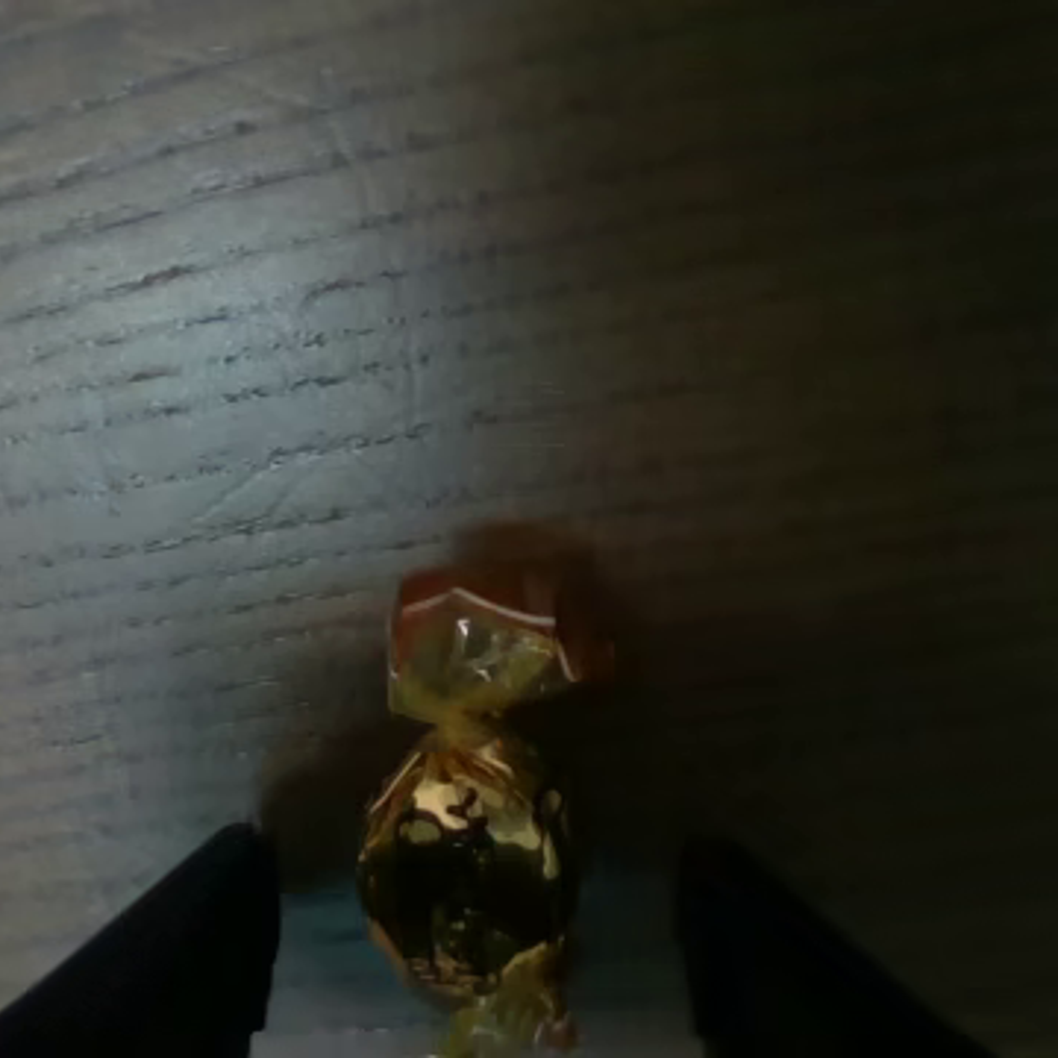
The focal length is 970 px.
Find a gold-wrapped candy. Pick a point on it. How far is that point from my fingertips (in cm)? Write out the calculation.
Where the fingertips would meet: pixel (494, 834), depth ≈ 9.9 cm
Gold-wrapped candy: pixel (468, 871), depth ≈ 7.5 cm
Forward = object depth - fingertip depth = 7.5 - 9.9 = -2.4 cm
Right of the fingertips ≈ -0.2 cm
Down from the fingertips ≈ -0.5 cm
Distance = √(forward² + right² + down²) = √((-2.4)² + (-0.2)² + (-0.5)²) = 2.5 cm
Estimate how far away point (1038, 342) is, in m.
0.08
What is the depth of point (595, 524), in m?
0.09
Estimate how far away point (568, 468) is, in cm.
8.7
